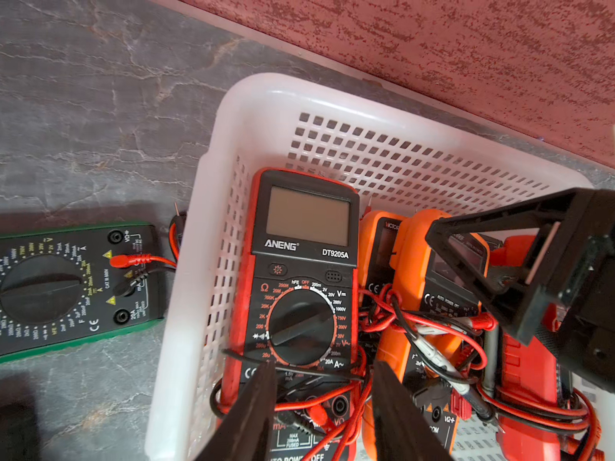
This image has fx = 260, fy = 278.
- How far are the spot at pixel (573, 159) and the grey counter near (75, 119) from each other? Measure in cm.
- ~64.0 cm
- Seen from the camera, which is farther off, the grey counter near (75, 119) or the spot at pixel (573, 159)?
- the spot at pixel (573, 159)
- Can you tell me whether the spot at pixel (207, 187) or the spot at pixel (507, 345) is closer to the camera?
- the spot at pixel (207, 187)
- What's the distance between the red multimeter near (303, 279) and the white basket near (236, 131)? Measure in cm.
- ~10.1 cm
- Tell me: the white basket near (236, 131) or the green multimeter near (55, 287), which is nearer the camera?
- the white basket
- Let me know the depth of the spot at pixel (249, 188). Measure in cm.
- ~20.0 cm
